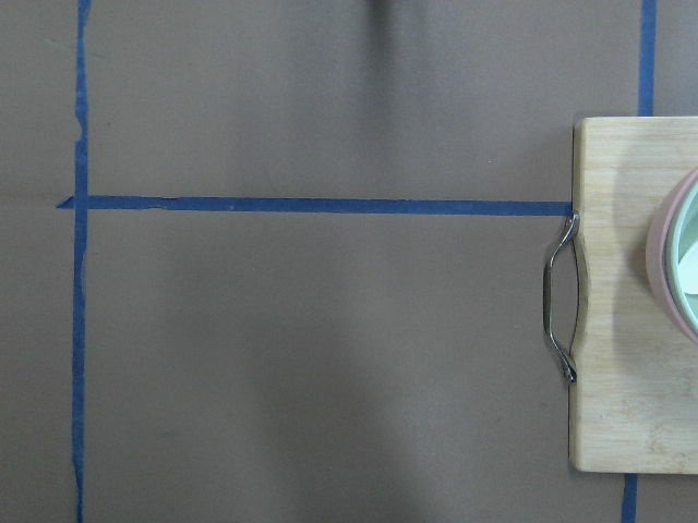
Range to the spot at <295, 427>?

Close to 36.8 cm.

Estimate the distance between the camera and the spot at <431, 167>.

35.7 cm or so.

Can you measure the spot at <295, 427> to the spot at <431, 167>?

Somewhere around 21.2 cm.

